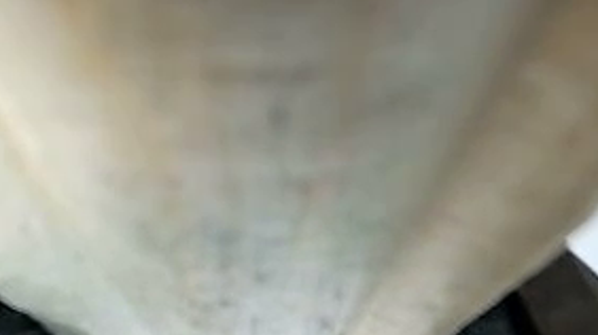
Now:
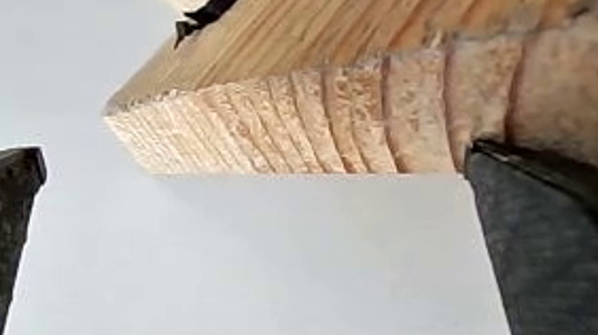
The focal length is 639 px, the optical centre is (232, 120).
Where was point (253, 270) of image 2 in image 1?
out of view
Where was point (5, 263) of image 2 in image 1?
on the gripper
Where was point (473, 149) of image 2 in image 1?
on the gripper
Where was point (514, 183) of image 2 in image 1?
on the gripper
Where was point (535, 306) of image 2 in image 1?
on the gripper
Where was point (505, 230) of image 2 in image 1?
on the gripper
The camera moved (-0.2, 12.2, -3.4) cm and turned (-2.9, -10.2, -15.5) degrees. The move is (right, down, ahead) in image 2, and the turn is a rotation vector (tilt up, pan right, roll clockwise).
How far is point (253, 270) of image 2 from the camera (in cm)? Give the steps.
Match in image 1: out of view, so can't triangulate
Estimated depth ≈ 16.7 cm
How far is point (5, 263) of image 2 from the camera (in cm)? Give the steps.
Match in image 1: it moves with the camera, so can't triangulate
Estimated depth ≈ 9.0 cm
